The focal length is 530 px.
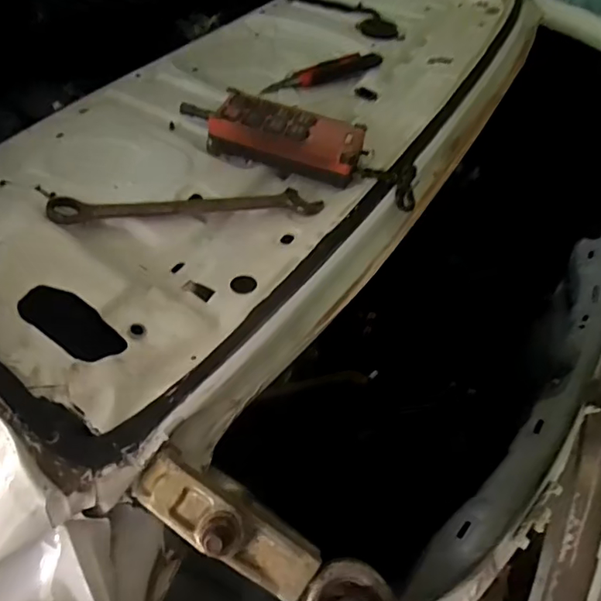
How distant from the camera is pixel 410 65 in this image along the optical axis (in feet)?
2.615

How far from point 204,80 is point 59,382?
1.597 feet

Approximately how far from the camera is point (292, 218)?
0.535m

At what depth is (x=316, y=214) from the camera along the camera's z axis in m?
0.535

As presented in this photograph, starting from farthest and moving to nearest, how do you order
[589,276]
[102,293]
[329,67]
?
1. [589,276]
2. [329,67]
3. [102,293]

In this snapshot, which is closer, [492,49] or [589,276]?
[492,49]

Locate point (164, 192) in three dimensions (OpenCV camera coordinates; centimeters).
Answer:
(-13.2, -10.5, 51.9)

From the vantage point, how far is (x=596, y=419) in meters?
1.073

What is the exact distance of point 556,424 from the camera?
0.796 m

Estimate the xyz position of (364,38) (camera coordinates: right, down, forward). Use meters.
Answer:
(0.099, -0.406, 0.824)

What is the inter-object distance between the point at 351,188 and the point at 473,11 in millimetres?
574

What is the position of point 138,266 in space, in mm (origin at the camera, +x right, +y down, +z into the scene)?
(-144, -30, 471)

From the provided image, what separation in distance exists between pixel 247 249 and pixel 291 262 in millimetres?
45

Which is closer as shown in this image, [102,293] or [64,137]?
[102,293]

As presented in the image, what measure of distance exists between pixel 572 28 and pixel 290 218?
89.4 centimetres

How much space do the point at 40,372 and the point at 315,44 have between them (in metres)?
0.657

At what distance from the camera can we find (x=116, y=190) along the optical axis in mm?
500

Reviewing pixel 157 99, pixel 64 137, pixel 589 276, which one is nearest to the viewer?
pixel 64 137

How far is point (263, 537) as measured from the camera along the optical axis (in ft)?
1.247

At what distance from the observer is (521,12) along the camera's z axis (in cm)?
93.4

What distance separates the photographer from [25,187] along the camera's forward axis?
18.98 inches

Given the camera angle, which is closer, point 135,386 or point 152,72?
point 135,386

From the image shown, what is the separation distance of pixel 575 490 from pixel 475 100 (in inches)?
28.49
